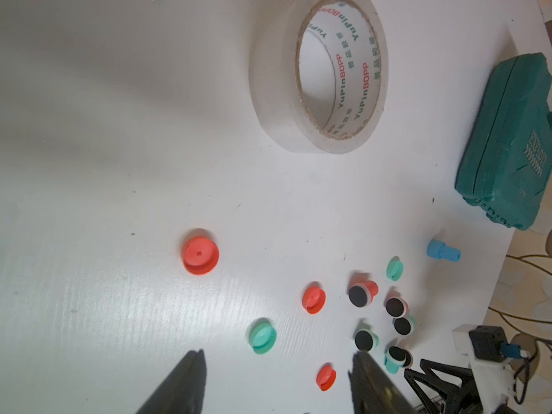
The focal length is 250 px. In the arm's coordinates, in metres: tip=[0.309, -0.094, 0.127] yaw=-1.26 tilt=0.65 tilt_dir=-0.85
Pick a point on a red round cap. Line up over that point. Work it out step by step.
Red round cap: at (201, 253)
Going straight down, the gripper lands at: (193, 266)
Error right in the picture ~ 0.007 m
Error up in the picture ~ 0.008 m
Picture right, in the arm's axes = (cos(yaw), sin(yaw)) = (cos(-1.26), sin(-1.26)) = (0.306, -0.952)
Picture up, in the arm's axes = (-sin(yaw), cos(yaw)) = (0.952, 0.306)
Move = error right * picture right + error up * picture up = 0.007 * (0.306, -0.952) + 0.008 * (0.952, 0.306) = (0.010, -0.004) m
New position = tip + move = (0.309, -0.094) + (0.010, -0.004) = (0.319, -0.098) m
Length of the move = sqrt(0.010**2 + (-0.004)**2) = 0.011 m
Lined up before the move (within 0.02 m)? 0.011 < 0.02, so yes
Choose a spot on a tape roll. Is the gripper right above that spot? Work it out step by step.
Tape roll: at (352, 100)
Going straight down, the gripper lands at: (193, 266)
Error right in the picture ~ 0.132 m
Error up in the picture ~ 0.117 m
Picture right, in the arm's axes = (cos(yaw), sin(yaw)) = (cos(-1.26), sin(-1.26)) = (0.306, -0.952)
Picture up, in the arm's axes = (-sin(yaw), cos(yaw)) = (0.952, 0.306)
Move = error right * picture right + error up * picture up = 0.132 * (0.306, -0.952) + 0.117 * (0.952, 0.306) = (0.152, -0.090) m
New position = tip + move = (0.309, -0.094) + (0.152, -0.090) = (0.461, -0.184) m
Length of the move = sqrt(0.152**2 + (-0.090)**2) = 0.177 m
Lined up (within 0.02 m)? 0.177 >= 0.02, so no
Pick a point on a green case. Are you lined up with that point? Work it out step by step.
Green case: at (519, 132)
Going straight down, the gripper lands at: (193, 266)
Error right in the picture ~ 0.428 m
Error up in the picture ~ 0.106 m
Picture right, in the arm's axes = (cos(yaw), sin(yaw)) = (cos(-1.26), sin(-1.26)) = (0.306, -0.952)
Picture up, in the arm's axes = (-sin(yaw), cos(yaw)) = (0.952, 0.306)
Move = error right * picture right + error up * picture up = 0.428 * (0.306, -0.952) + 0.106 * (0.952, 0.306) = (0.232, -0.375) m
New position = tip + move = (0.309, -0.094) + (0.232, -0.375) = (0.541, -0.469) m
Length of the move = sqrt(0.232**2 + (-0.375)**2) = 0.441 m
Lined up (within 0.02 m)? 0.441 >= 0.02, so no
